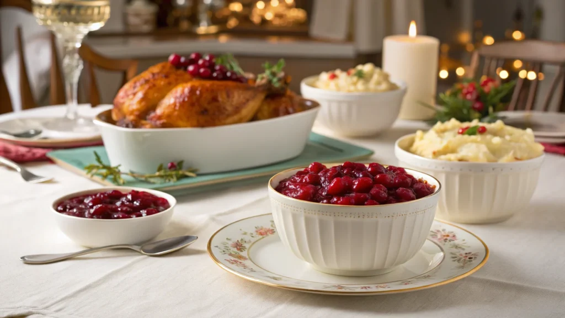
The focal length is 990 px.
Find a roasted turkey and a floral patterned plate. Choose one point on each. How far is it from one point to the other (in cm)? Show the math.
Roasted turkey: at (198, 100), depth ≈ 117.9 cm
Floral patterned plate: at (293, 273), depth ≈ 91.0 cm
Gap across the image ≈ 20.6 cm
Depth gap = 117.9 - 91.0 = 26.9 cm
Total distance = √(gap across the image² + depth gap²) = √(20.6² + 26.9²) = 33.9 cm
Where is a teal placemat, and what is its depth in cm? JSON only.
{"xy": [220, 180], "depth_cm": 117.8}
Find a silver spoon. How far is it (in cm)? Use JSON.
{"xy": [142, 249], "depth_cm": 96.4}
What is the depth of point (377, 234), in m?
0.873
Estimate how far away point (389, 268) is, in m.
0.907
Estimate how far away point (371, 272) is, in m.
0.901
